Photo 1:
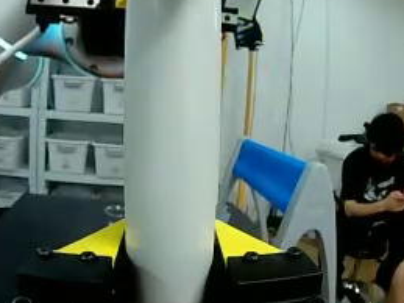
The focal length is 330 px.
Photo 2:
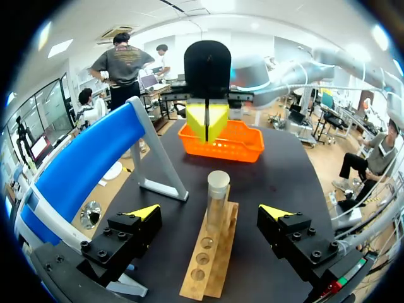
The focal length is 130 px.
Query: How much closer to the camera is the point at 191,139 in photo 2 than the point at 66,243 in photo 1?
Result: 0.8 feet.
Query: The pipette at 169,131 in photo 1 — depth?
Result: 0.3 feet.
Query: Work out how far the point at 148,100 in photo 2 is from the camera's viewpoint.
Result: 8.2 feet.
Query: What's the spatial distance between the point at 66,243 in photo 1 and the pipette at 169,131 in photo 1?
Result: 2.3 feet.
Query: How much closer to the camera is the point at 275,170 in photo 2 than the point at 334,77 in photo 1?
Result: 8.4 feet.
